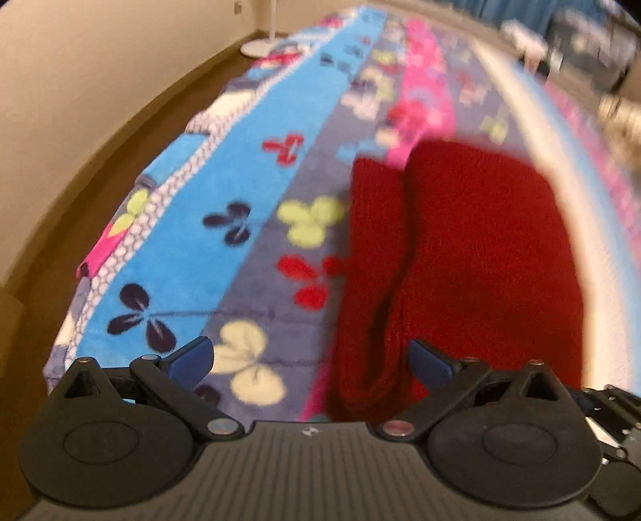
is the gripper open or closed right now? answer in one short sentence the gripper is open.
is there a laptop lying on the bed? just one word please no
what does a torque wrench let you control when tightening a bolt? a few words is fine how much torque you apply
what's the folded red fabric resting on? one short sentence it's resting on the colourful patterned blanket.
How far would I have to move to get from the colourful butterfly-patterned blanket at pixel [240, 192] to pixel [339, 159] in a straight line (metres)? Approximately 0.134 m.
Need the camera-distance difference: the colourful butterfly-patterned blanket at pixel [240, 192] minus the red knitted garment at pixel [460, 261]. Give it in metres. Something like 0.114 m.
